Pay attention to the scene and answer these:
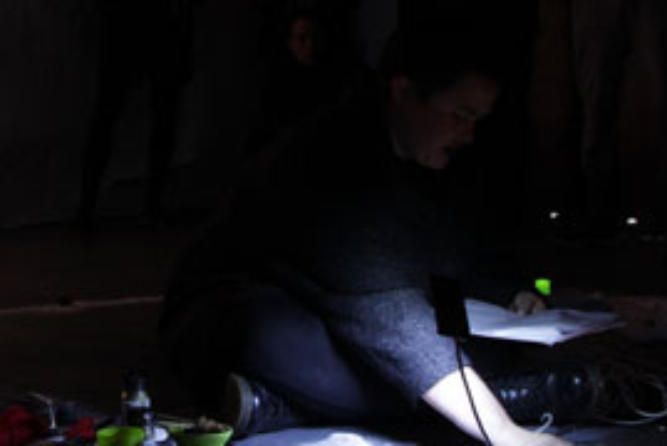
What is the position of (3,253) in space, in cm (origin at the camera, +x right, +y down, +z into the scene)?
(-148, 14, 588)

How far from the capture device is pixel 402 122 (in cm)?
255

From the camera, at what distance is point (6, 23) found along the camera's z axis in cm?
685

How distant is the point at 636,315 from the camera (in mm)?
3905

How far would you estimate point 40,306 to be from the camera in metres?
4.38

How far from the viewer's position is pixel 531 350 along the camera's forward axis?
2.93 metres

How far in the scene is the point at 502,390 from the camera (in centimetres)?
287

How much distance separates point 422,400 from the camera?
8.38ft

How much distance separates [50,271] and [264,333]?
2.77 meters

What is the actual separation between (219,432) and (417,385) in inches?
14.6

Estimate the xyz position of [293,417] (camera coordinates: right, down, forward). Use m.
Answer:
(-0.08, 0.41, 2.83)

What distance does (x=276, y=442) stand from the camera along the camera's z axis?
2.75 meters

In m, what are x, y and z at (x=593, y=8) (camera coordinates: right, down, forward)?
(1.04, -0.87, 5.60)

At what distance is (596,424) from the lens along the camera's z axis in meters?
2.97
